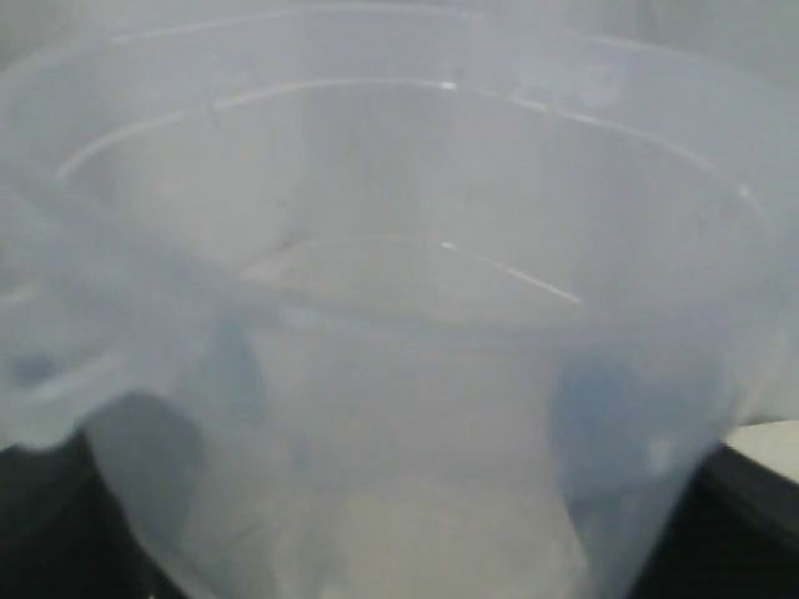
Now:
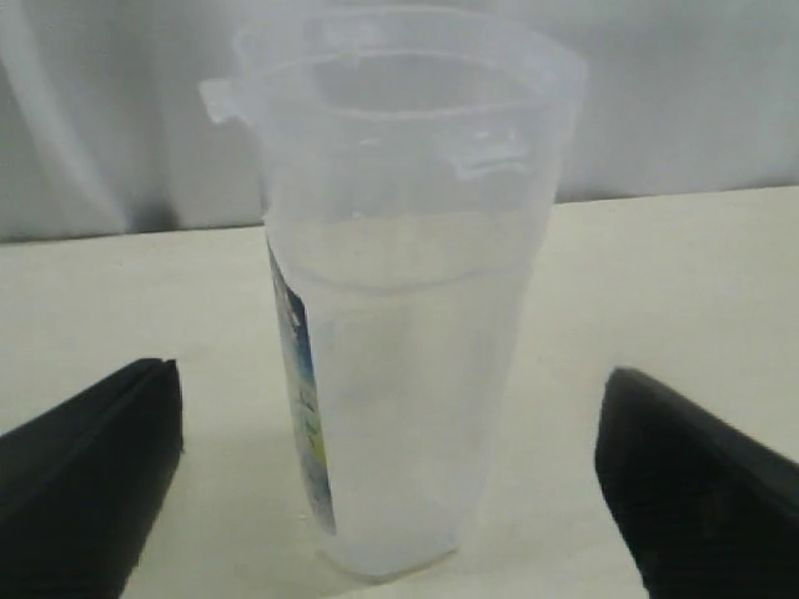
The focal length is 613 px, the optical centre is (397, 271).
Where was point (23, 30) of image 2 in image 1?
out of view
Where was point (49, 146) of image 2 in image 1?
out of view
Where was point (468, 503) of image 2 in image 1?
out of view
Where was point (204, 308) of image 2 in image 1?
out of view
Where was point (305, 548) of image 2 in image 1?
out of view
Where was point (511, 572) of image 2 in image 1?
out of view
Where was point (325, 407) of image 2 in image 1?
out of view
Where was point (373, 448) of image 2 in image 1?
out of view
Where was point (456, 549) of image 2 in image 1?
out of view
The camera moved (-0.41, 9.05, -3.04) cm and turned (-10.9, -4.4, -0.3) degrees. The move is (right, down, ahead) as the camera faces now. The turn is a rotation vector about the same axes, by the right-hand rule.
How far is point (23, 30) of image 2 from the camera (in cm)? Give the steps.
Same point in image 1: out of view, so can't triangulate
Estimated depth ≈ 30.5 cm
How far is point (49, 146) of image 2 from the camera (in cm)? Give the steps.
Same point in image 1: out of view, so can't triangulate
Estimated depth ≈ 34.3 cm
